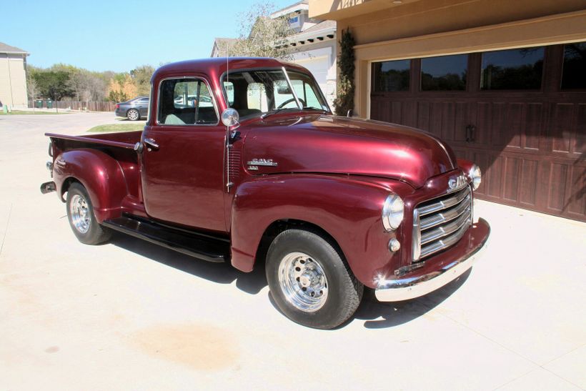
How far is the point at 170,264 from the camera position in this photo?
5.34 metres

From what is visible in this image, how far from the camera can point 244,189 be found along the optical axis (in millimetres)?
3967

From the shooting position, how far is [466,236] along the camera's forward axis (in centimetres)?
414

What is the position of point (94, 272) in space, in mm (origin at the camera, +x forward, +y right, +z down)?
(5082, -2094, 815)

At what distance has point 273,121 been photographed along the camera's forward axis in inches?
175

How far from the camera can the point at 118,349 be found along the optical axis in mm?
3568

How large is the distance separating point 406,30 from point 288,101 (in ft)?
15.3

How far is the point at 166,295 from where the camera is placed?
4500 millimetres

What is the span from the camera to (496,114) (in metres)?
7.39

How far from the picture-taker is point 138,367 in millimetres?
3334

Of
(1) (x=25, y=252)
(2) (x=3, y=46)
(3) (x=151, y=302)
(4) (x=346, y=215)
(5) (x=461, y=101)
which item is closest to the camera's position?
(4) (x=346, y=215)

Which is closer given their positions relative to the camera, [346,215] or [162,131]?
[346,215]

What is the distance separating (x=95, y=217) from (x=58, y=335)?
2.10 meters

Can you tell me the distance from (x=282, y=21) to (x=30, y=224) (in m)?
8.12

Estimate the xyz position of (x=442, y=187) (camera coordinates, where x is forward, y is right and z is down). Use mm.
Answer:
(3641, 1127, -59)

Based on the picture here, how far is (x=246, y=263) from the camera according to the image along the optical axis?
4.04m

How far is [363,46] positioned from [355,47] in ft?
0.67

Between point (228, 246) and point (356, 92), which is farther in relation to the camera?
point (356, 92)

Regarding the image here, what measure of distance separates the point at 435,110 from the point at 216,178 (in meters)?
5.21

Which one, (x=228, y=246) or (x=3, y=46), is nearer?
(x=228, y=246)

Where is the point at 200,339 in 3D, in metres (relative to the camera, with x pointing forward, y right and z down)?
(3.71, -0.71, 1.11)

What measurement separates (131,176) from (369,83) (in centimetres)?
573

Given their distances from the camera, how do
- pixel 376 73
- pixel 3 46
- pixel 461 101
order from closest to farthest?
pixel 461 101
pixel 376 73
pixel 3 46
